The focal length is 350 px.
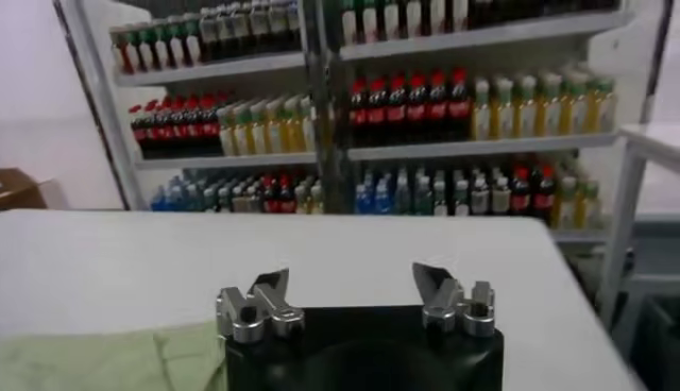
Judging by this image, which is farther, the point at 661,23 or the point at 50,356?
the point at 661,23

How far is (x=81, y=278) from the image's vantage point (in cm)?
51.9

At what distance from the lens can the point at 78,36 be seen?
2.037 metres

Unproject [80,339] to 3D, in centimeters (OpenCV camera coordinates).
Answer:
(-29.8, 15.8, 39.4)

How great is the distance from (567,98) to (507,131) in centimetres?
19.6

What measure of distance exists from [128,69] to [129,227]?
109.1 centimetres

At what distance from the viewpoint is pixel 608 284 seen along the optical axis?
1.086 m

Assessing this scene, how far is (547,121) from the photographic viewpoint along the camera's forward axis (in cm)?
113.5

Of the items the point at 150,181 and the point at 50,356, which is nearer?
the point at 50,356

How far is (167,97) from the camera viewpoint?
166.5 centimetres

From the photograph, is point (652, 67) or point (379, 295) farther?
point (652, 67)

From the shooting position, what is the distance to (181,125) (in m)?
1.458

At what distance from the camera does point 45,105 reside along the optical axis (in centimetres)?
228.6

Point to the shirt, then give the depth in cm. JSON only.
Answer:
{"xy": [117, 360], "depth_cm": 35.8}

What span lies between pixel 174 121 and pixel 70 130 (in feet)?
4.633

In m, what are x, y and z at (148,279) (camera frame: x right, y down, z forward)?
(-0.277, 0.114, 0.495)

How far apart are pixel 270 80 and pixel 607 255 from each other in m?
1.425

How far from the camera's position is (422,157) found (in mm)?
1475
